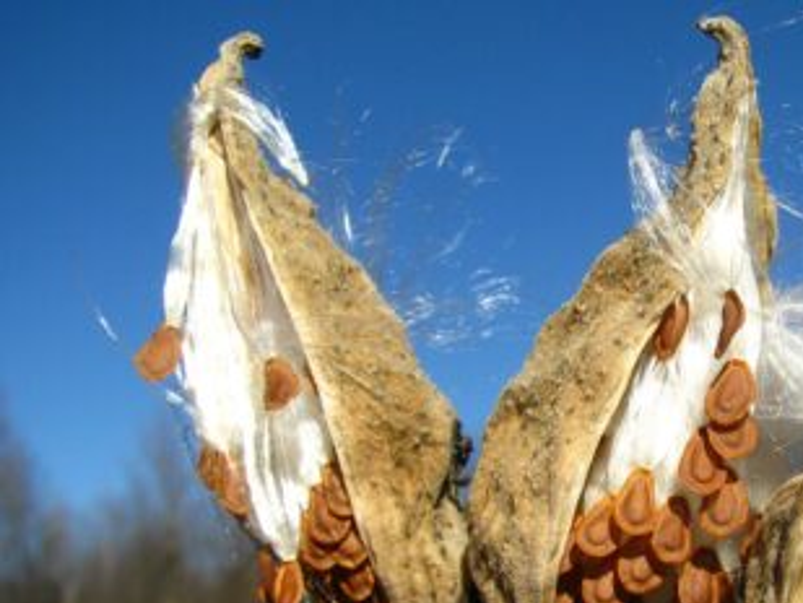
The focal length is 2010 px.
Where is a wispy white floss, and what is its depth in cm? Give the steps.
Position in the image: (242, 323)
Edges: (201, 94), (284, 557)
Size in the image = √((284 − 201)² + (557 − 94)²) = 470 px
Physical size ≈ 6.6 cm
Distance = focal length × physical size ÷ size in the image = 2010 × 6.6 ÷ 470 = 28.2 cm
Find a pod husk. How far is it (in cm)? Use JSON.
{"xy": [583, 409], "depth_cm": 25.8}
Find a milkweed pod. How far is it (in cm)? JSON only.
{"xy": [624, 424], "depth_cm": 26.5}
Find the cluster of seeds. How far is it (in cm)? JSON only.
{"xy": [658, 536], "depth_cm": 26.1}
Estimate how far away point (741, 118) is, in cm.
26.5
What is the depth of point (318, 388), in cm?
27.4
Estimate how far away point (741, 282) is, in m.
0.268
